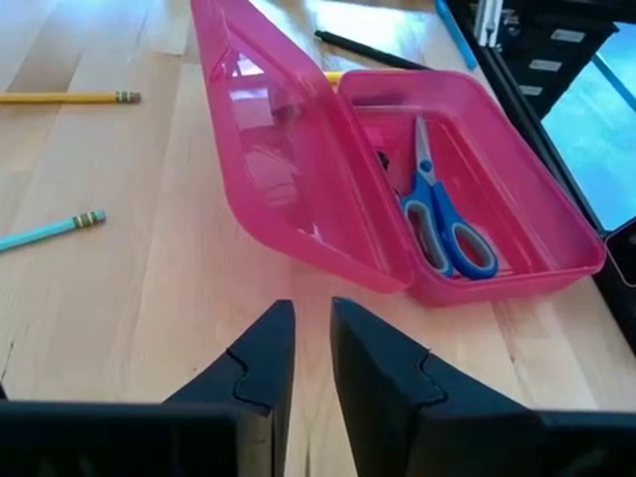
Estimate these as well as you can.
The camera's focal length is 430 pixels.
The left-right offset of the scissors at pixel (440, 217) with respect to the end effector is 4.9 in to the right.
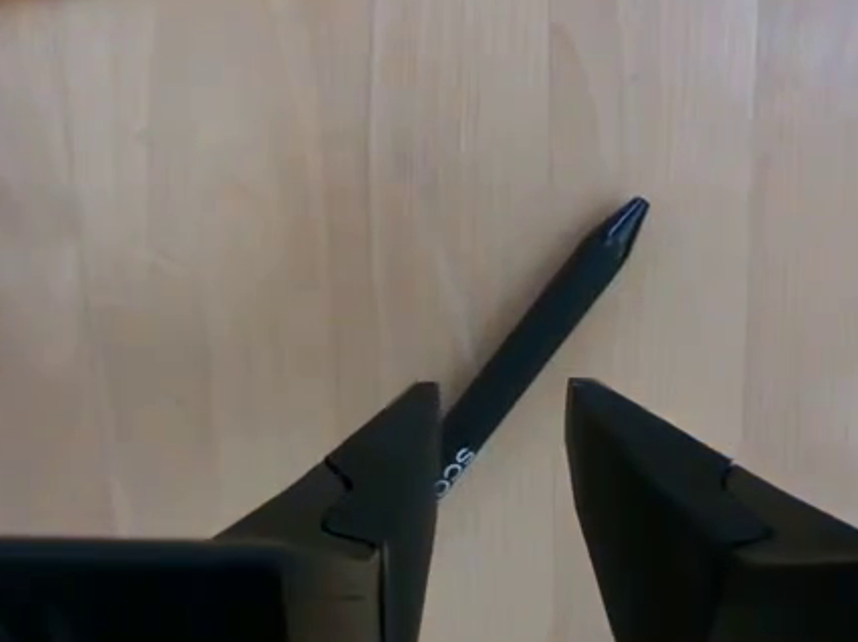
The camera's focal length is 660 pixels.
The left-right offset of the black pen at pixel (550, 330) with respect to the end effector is 0.6 in to the right.
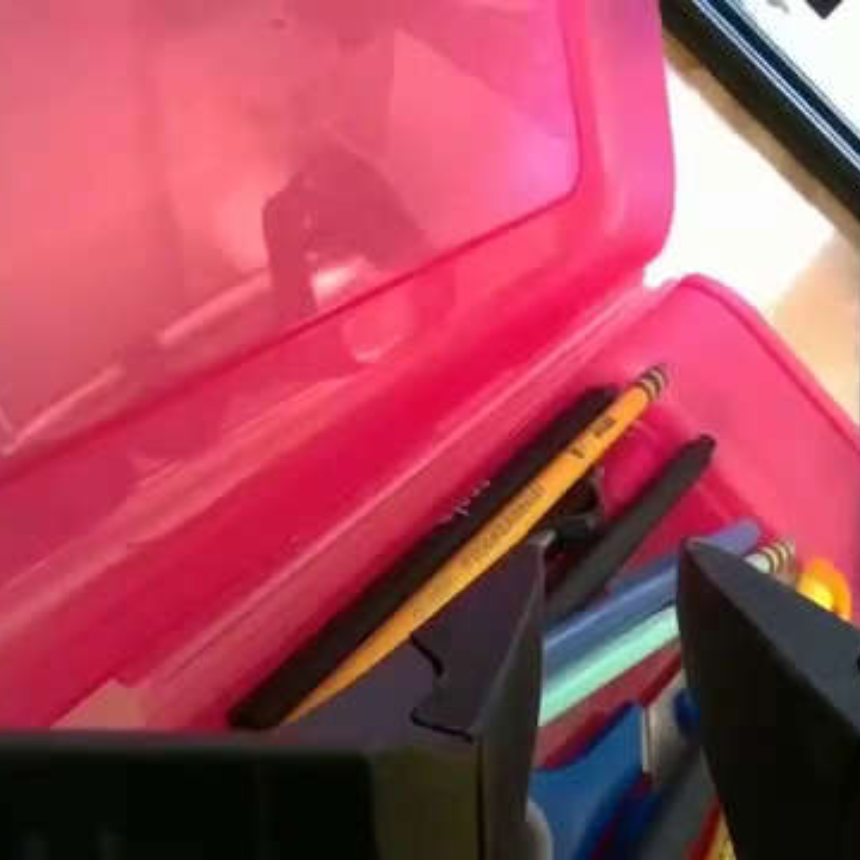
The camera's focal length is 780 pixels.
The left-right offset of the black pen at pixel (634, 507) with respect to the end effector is 0.9 in to the right.
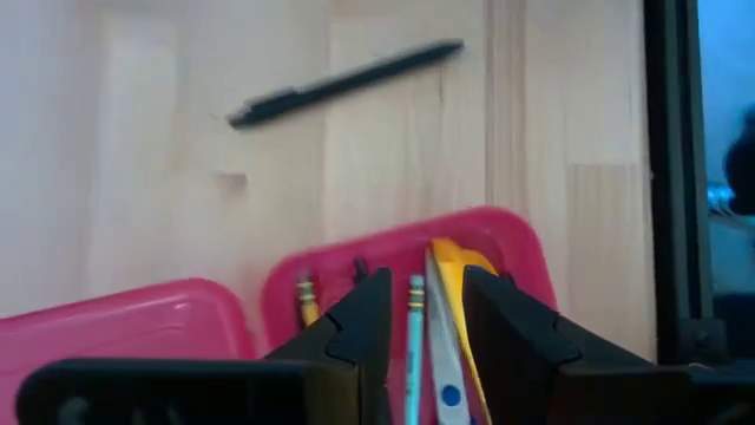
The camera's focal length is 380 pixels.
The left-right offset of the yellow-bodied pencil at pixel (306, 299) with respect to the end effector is 2.0 in to the left.
